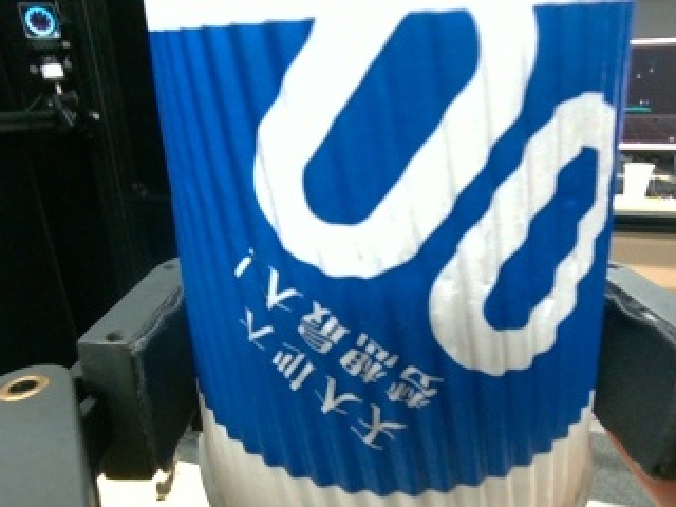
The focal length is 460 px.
does the surface at (49, 239) sit closer to the lens than the blue-and-white ribbed paper cup located at (381, 263) does
no

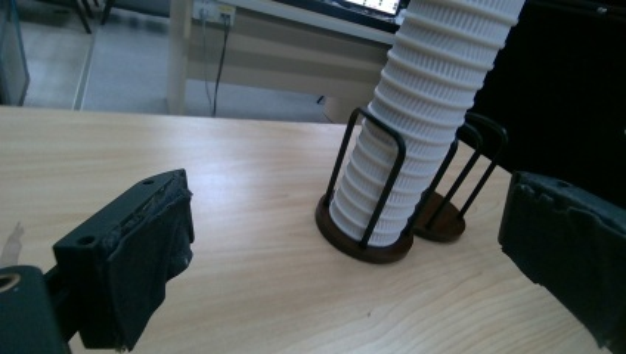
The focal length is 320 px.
does the surface at (275, 291) sit closer to the lens than the surface at (462, 47) does
no

